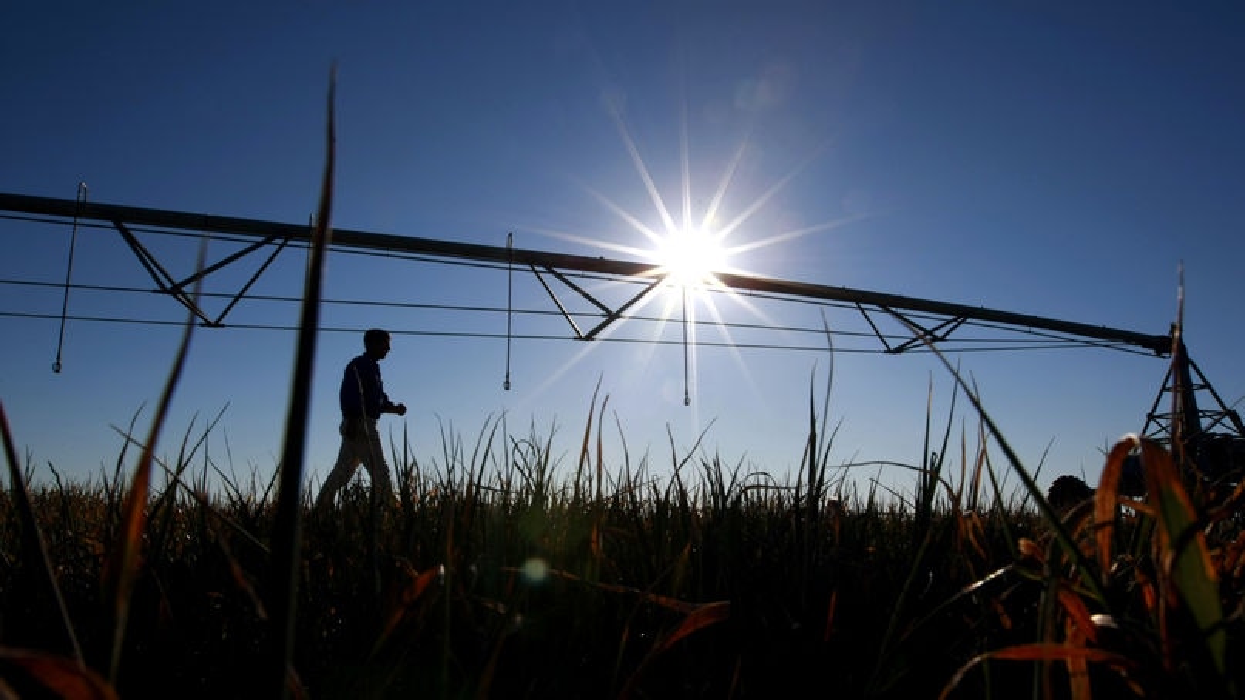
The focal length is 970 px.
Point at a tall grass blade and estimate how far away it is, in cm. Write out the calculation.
Position in the image: (138, 501)
Opposite edges: (110, 680), (205, 239)
Apparent size = sqrt((205 - 110)^2 + (680 - 239)^2) = 451 px
Physical size: about 40.0 cm
Depth = focal length * physical size / apparent size = 970 * 40.0 / 451 = 86.0 cm
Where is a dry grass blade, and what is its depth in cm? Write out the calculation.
Position in the image: (1110, 503)
Opposite edges: (1103, 585), (1120, 440)
Apparent size = sqrt((1120 - 1103)^2 + (585 - 440)^2) = 146 px
Physical size: about 20.3 cm
Depth = focal length * physical size / apparent size = 970 * 20.3 / 146 = 134.9 cm
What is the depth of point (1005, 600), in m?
2.01
